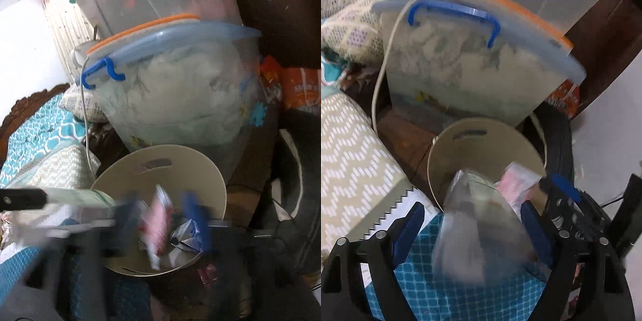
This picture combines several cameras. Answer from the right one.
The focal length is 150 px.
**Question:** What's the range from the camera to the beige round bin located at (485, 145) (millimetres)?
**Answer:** about 326 mm

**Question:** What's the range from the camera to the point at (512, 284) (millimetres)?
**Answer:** about 147 mm

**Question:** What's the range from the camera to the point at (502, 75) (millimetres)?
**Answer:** about 238 mm

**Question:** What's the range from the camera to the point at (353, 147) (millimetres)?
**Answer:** about 165 mm

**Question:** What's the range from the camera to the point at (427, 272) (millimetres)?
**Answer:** about 128 mm

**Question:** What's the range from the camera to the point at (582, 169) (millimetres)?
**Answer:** about 749 mm

